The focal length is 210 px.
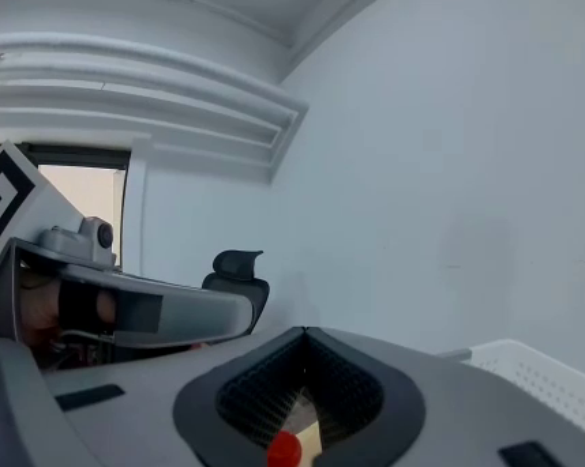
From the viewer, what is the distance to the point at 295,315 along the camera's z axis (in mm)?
1344

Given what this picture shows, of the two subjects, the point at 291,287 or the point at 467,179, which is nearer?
the point at 467,179

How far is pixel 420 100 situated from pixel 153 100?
1.538m

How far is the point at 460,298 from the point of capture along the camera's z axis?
567 millimetres

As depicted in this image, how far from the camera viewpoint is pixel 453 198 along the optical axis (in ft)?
1.940

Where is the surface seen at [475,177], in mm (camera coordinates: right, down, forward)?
(603, -182, 524)

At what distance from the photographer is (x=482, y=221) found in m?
0.515

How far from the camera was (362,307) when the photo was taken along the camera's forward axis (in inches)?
36.00

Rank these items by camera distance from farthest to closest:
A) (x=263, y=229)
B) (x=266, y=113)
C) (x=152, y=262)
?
1. (x=263, y=229)
2. (x=266, y=113)
3. (x=152, y=262)

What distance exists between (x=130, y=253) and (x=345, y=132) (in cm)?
143.1

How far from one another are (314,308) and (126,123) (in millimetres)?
1697

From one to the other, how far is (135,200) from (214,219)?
0.529 meters

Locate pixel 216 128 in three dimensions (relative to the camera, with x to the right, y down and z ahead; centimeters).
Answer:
(-58.3, -78.1, 140.9)

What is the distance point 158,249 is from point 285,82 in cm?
161.1

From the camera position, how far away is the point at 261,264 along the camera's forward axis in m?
1.718

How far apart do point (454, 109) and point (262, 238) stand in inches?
56.40

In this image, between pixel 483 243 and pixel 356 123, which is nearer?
pixel 483 243

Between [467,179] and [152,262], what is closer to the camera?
[467,179]

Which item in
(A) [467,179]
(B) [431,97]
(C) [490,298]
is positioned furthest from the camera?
(B) [431,97]

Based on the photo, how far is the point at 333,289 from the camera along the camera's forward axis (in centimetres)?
107.2

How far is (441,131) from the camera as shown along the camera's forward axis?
60.7 cm

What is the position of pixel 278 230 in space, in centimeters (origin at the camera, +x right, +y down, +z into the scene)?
(-10.1, -1.9, 151.5)

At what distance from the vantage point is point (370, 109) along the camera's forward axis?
861mm
